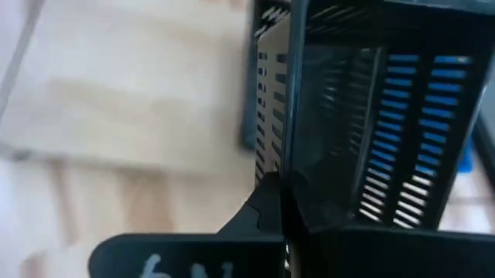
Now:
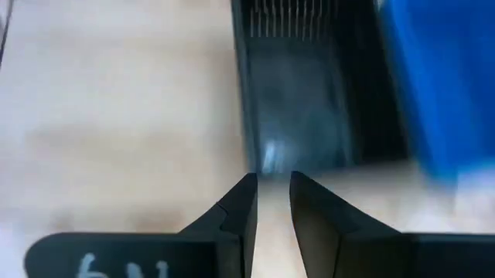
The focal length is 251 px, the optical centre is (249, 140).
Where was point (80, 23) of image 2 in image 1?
[117, 3]
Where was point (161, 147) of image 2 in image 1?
[170, 114]
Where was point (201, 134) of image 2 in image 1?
[205, 110]
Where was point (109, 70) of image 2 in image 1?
[136, 45]
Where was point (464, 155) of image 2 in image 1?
hidden
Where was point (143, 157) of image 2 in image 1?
[155, 120]
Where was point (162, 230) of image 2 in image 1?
[162, 182]
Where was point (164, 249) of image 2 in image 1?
on the gripper
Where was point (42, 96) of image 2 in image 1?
[76, 56]
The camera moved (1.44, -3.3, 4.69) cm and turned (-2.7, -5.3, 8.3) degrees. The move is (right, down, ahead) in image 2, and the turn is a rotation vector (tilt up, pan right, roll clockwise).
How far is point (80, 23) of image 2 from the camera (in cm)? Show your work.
Match in image 1: (117, 3)
Lens distortion: small
Corrected for the turn = (117, 3) rotated by (2.7, 5.3, -8.3) degrees = (124, 13)
Disparity in x = 124 - 80 = 44 px
Pixels from centre = 124 - 249 = -125 px
Depth = (focal length * move right - pixels from centre * move ahead) / disparity = (251 * 1.44 - (-125) * 4.69) / 44 = (361.44 - (-586.25)) / 44 = 947.69 / 44 = 21.5 cm
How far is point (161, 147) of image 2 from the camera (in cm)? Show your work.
Match in image 1: (170, 114)
Lens distortion: small
Corrected for the turn = (170, 114) rotated by (2.7, 5.3, -8.3) degrees = (191, 113)
Disparity in y = 113 - 147 = -34 px
Pixels from centre = 113 - 140 = -27 px
Depth = (focal length * move down - pixels from centre * move ahead) / disparity = (251 * (-3.3) - (-27) * 4.69) / (-34) = (-828.3 - (-126.63)) / (-34) = -701.67 / (-34) = 20.6 cm
